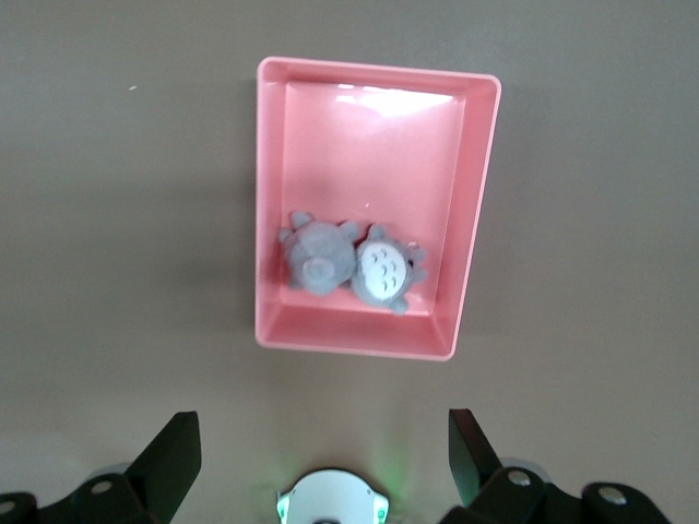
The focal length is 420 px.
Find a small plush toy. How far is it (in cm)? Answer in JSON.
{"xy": [319, 248], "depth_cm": 50.2}
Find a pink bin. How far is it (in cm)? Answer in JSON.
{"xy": [367, 144], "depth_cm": 52.7}
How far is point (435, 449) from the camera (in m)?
0.678
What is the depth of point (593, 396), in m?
0.638
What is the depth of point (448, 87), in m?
0.474
